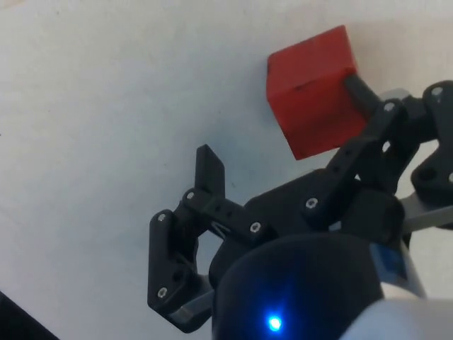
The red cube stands 0.057 m high.
